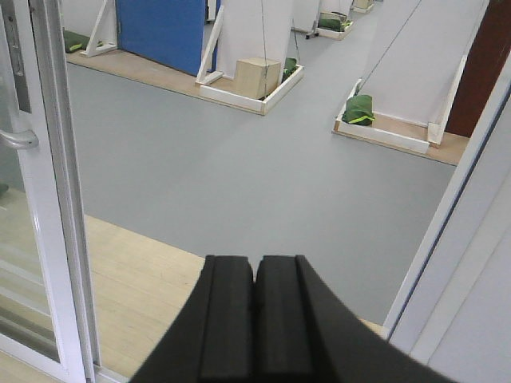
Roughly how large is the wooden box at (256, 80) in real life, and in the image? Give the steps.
Real size ≈ 31.3 cm
Opposite edges: (254, 98), (260, 57)
Size in pixels = √((260 - 254)² + (98 - 57)²) = 41 px
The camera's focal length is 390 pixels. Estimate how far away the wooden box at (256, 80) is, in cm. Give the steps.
Distance = focal length · real size / size in pixels = 390 · 31.3 / 41 = 297.7 cm
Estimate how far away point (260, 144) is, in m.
2.425
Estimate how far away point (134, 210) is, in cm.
174.6
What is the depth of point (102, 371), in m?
1.082
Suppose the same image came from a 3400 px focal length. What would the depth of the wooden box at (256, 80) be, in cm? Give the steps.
Distance = focal length · real size / size in pixels = 3400 · 31.3 / 41 = 2595.6 cm
